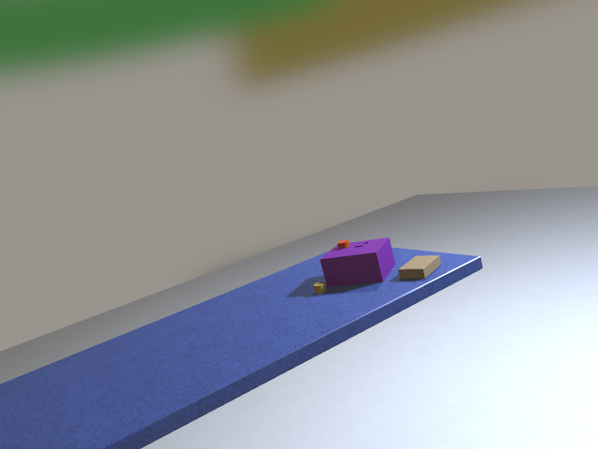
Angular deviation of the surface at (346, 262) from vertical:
0°
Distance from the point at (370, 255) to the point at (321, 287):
13.3 centimetres
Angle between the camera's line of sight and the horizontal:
9°
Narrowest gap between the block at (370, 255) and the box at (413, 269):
3.6 centimetres
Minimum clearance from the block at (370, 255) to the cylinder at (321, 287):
1.5 centimetres
